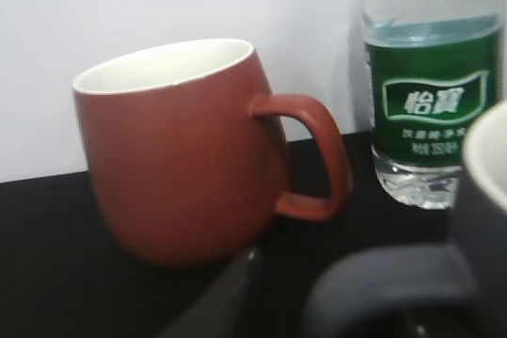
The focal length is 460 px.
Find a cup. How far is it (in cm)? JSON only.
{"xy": [182, 135], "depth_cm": 17.7}
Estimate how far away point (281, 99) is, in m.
0.189
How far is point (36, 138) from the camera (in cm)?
30.7
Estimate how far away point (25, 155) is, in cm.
31.2
